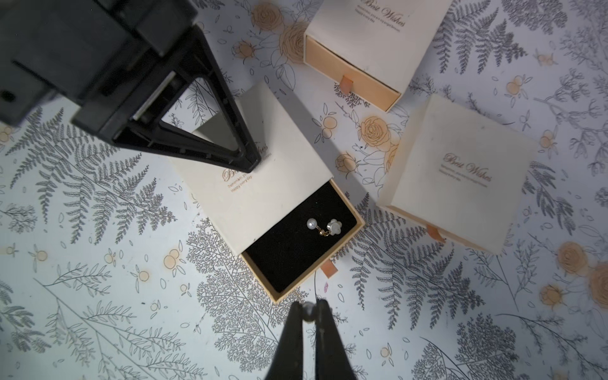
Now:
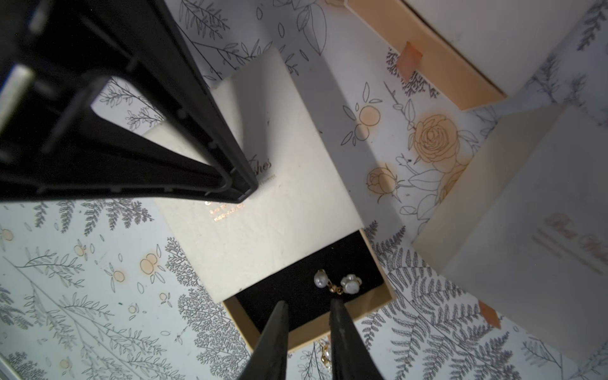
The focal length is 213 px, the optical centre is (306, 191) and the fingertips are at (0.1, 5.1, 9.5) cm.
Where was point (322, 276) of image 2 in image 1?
[312, 221]
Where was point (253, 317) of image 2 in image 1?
[265, 273]
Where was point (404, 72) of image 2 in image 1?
[345, 93]
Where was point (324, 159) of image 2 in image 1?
[304, 140]
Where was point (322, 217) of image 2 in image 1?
[305, 174]
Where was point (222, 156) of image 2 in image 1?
[241, 132]
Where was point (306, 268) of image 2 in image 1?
[300, 225]
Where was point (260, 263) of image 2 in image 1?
[266, 216]
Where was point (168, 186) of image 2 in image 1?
[209, 153]
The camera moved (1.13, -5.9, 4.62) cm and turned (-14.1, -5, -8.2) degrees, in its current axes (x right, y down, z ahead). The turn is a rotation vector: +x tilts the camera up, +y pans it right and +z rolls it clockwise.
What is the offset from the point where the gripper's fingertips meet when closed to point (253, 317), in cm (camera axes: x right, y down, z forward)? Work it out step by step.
Same point in image 1: (265, 273)
Lens distortion: small
Corrected for the turn = (265, 273) rotated by (14.1, 5, 8.2) degrees = (279, 212)
Parallax in y = 212 − 317 = -105 px
Pixels from centre = 212 − 191 = 21 px
Depth = (focal length × move down − pixels from centre × move ahead) ÷ parallax = (213 × (-5.9) − 21 × 4.62) ÷ (-105) = (-1256.7 − 97.02) ÷ (-105) = -1353.72 ÷ (-105) = 12.9 cm
Right of the camera ≈ -3.3 cm
Down from the camera ≈ 7.1 cm
Offset = (right, down, depth) − fingertips = (-3.3, 7.1, 12.9) − (0.1, 5.1, 9.5) = (-3.4, 2.0, 3.4) cm
Would the fingertips close on that exact spot? no
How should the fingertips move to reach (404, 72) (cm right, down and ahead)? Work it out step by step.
Same point in image 1: (345, 93)
Lens distortion: small, but non-square pixels can throw off triangulation
Depth ≈ 11.2 cm
Right of the camera ≈ 5.1 cm
Down from the camera ≈ -5.9 cm
Offset = (right, down, depth) − fingertips = (5.1, -5.9, 11.2) − (0.1, 5.1, 9.5) = (5.0, -11.0, 1.7) cm
Would the fingertips close on that exact spot? no
